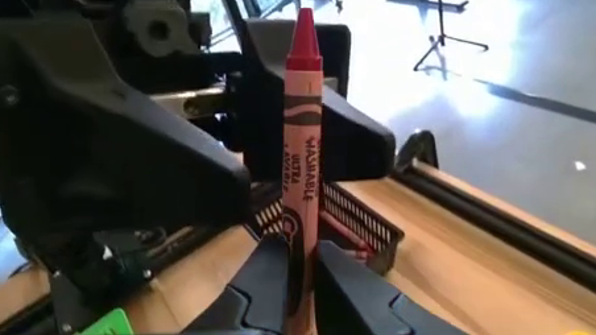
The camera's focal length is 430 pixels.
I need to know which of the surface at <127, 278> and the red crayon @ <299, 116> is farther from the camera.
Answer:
surface at <127, 278>
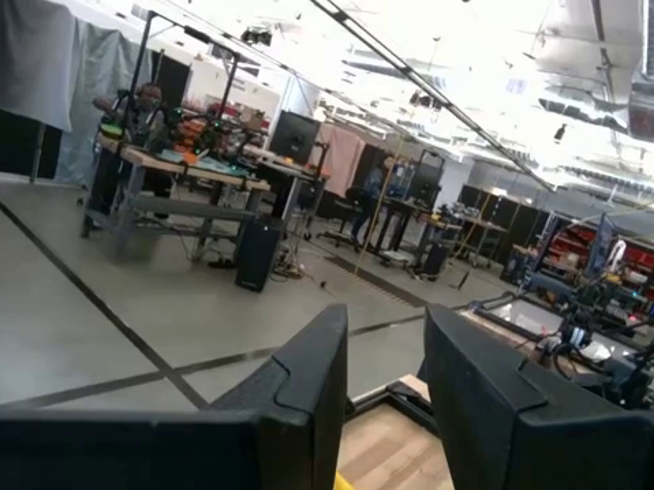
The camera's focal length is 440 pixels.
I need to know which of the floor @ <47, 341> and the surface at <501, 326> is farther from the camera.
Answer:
floor @ <47, 341>
